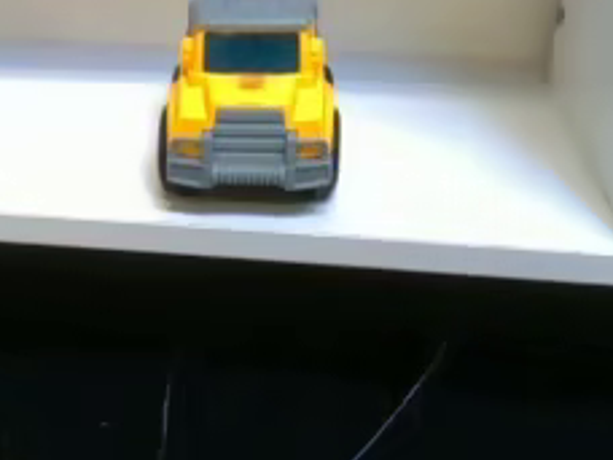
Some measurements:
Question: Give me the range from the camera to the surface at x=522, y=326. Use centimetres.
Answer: 41.6 centimetres

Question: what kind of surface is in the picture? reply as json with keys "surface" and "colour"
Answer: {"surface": "shelf", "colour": "white"}

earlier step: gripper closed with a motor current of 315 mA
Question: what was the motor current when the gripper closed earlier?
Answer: it was 315 mA

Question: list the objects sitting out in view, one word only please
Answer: truck

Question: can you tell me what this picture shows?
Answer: a yellow and grey toy truck faces the camera on a white shelf, with a dark area below it.

